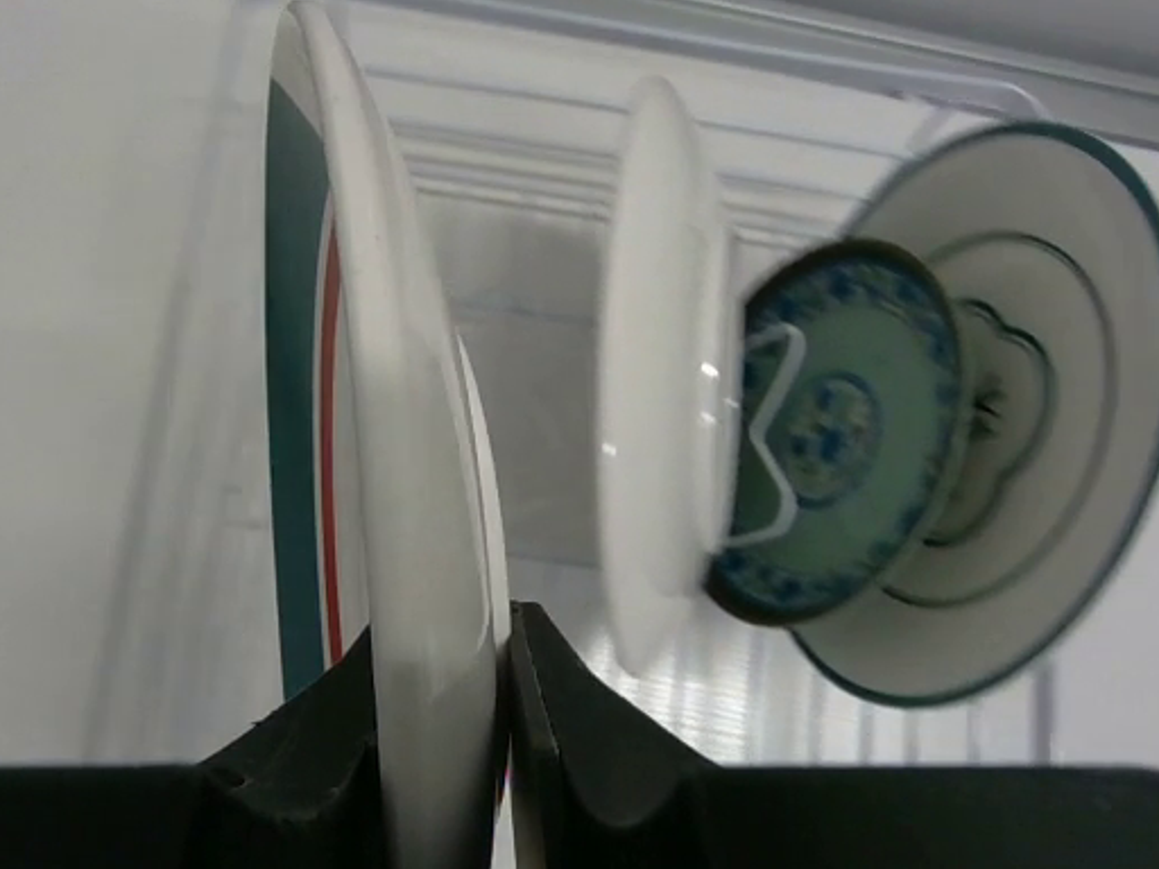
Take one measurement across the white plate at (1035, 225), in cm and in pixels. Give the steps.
Physical size ≈ 17.7 cm
Edges: (962, 695), (1038, 125)
Apparent size = sqrt((1038 - 962)^2 + (695 - 125)^2) = 575 px
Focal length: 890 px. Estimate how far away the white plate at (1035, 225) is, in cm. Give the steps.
Depth = focal length * physical size / apparent size = 890 * 17.7 / 575 = 27.4 cm
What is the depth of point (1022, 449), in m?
0.282
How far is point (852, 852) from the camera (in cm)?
3.2
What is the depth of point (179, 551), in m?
0.397
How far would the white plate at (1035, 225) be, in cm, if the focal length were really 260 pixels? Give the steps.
Depth = focal length * physical size / apparent size = 260 * 17.7 / 575 = 8.0 cm
